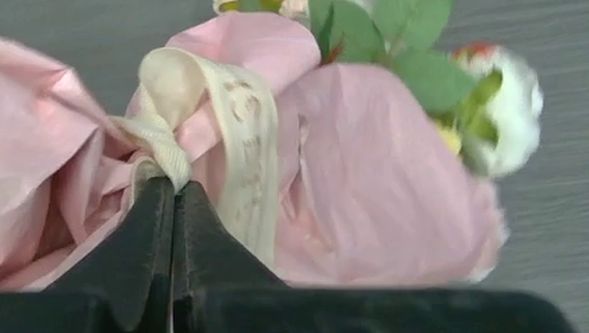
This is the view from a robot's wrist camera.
Compare the depth of the surface at (155, 298) and the surface at (97, 170). Which is farther?
surface at (97, 170)

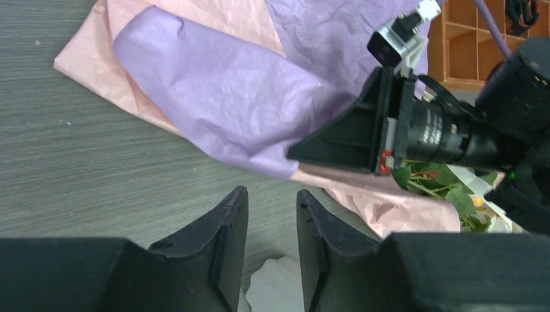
Compare the depth of the surface at (342, 129) and the surface at (195, 237). Which is farther?
surface at (342, 129)

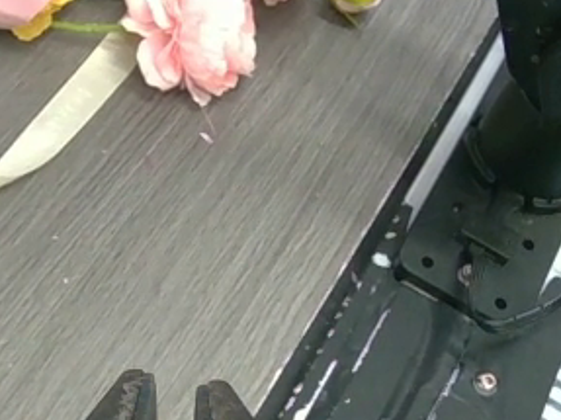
Compare the depth of the surface at (182, 163) and the surface at (112, 354). Which is farther?
surface at (182, 163)

